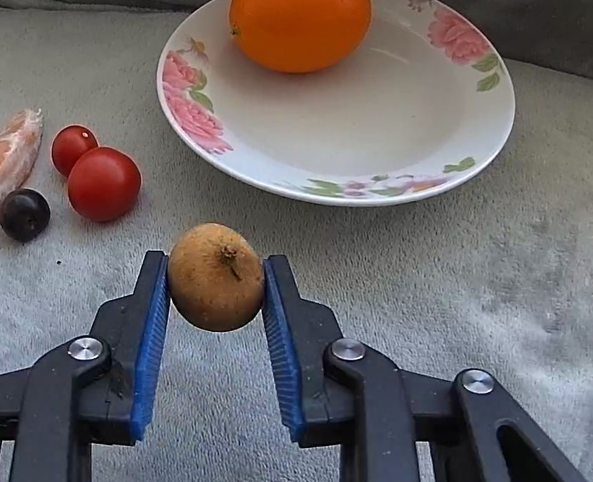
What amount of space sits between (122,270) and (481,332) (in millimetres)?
148

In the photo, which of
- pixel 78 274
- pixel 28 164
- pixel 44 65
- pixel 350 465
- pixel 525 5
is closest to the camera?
pixel 350 465

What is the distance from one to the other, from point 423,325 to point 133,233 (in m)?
0.127

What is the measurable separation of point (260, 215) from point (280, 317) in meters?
0.093

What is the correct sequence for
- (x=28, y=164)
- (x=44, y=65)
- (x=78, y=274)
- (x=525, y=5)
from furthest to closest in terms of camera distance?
(x=44, y=65) > (x=525, y=5) > (x=28, y=164) > (x=78, y=274)

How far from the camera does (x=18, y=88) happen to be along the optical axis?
22.8cm

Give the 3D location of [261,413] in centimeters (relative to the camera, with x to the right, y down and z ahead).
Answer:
(-1.0, 6.1, 14.5)

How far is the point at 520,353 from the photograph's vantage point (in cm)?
15.4

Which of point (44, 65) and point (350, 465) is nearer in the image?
point (350, 465)

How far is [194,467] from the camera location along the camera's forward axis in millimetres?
133

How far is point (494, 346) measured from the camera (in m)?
0.156

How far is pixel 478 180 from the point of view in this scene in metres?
0.201

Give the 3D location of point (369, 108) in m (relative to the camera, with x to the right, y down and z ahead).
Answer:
(0.039, -0.066, 0.216)

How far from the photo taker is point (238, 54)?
224mm

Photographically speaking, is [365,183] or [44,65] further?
[44,65]

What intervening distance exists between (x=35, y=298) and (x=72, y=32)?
0.210 m

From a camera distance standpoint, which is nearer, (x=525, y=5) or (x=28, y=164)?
(x=28, y=164)

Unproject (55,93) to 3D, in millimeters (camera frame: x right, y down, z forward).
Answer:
(-146, -87, 225)

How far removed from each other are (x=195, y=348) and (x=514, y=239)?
0.145 metres

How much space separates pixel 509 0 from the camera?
21.9 cm

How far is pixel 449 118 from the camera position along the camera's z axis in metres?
0.200

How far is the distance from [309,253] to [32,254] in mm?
123

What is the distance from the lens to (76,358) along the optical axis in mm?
74
